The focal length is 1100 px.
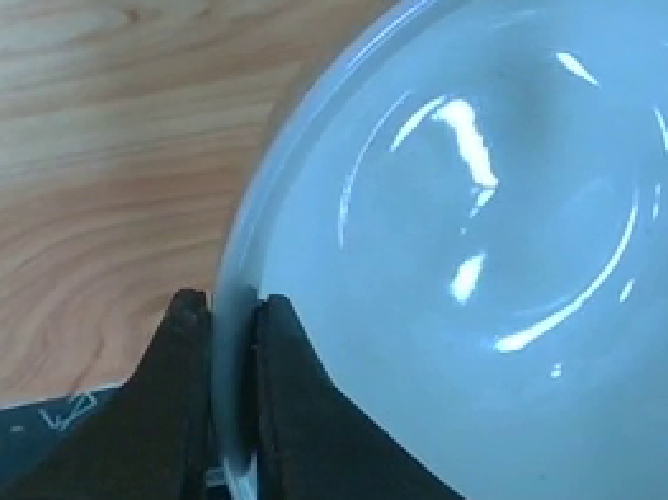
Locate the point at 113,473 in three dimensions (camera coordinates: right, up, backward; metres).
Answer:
(-0.018, -0.017, -0.086)

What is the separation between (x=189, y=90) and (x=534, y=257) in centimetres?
8.1

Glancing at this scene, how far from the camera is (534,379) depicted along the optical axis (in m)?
0.198

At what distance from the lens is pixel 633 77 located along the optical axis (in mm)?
184

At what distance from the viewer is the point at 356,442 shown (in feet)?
0.315

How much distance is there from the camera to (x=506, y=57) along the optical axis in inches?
7.29

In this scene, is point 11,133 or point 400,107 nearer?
point 400,107

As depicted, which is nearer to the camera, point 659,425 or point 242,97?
point 659,425

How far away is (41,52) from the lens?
0.721 ft

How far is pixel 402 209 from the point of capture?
0.190m

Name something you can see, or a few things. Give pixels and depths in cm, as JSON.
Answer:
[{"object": "white bowl", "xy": [615, 250], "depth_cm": 19.9}]

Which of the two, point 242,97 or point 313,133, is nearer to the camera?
point 313,133

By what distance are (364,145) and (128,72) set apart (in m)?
0.065

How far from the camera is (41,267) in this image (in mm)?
232

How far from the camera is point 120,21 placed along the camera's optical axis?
8.73 inches

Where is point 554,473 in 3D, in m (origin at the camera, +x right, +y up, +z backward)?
(0.037, -0.038, -0.193)

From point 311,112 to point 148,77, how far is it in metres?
0.102

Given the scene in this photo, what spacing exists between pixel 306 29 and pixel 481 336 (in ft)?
0.252
